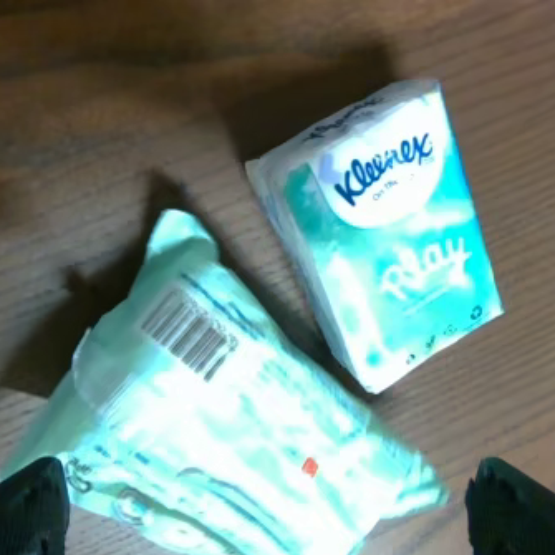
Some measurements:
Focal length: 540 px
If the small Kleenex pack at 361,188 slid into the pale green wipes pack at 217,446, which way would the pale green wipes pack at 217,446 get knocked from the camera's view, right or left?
Left
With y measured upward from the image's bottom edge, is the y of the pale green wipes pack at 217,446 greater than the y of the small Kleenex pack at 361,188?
No
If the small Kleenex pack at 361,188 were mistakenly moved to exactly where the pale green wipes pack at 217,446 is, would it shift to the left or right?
Left
